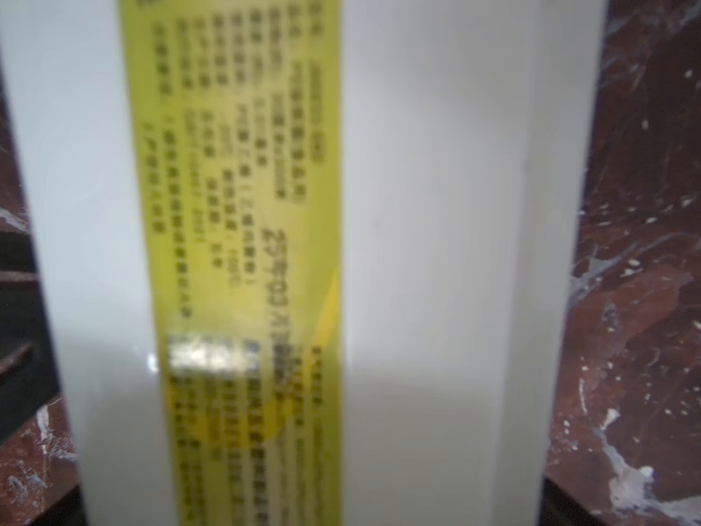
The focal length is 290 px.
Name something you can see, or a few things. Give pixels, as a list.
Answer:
- dispenser [448,227]

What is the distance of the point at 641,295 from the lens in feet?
0.453

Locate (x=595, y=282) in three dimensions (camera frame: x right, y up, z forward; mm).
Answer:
(101, -8, 138)

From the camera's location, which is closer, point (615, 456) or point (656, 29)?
point (656, 29)

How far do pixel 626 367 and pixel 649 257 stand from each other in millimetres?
45

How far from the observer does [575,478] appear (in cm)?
15.5

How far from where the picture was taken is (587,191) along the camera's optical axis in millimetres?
132

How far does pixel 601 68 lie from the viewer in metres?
0.124

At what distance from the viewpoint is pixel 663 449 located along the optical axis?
14.9cm

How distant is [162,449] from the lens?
0.052 meters

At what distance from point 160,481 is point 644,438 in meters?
0.195

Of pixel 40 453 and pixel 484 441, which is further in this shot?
pixel 40 453

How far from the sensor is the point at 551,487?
0.074m

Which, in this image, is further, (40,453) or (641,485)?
(40,453)

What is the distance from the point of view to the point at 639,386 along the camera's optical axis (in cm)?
14.5

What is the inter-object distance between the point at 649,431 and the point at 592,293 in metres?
0.065

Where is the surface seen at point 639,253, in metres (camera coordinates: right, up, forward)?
(0.115, 0.003, 0.135)

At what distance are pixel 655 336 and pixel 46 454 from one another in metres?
0.351
